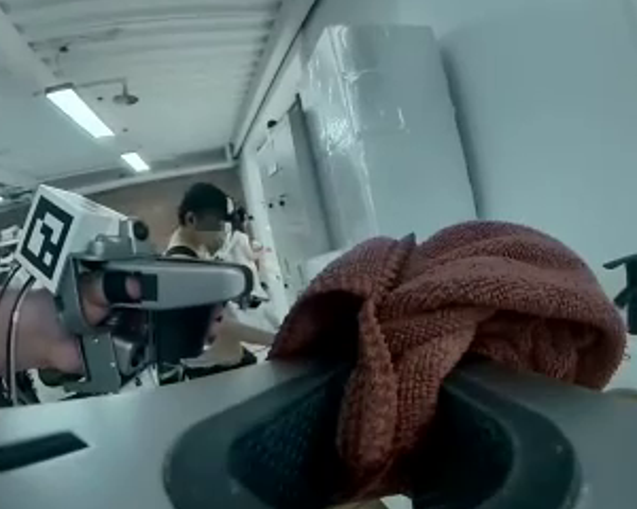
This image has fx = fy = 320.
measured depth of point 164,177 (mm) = 4552
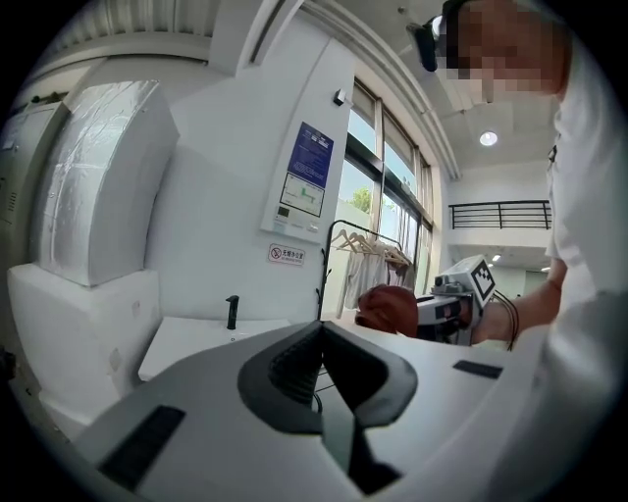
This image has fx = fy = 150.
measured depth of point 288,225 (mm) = 855
